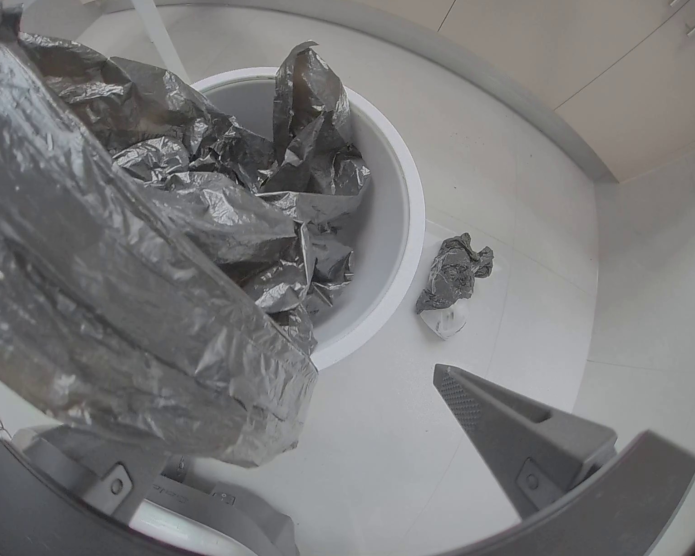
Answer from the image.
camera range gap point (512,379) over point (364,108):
313 millimeters
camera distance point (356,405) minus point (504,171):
-107 millimeters
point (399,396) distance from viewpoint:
406 millimeters
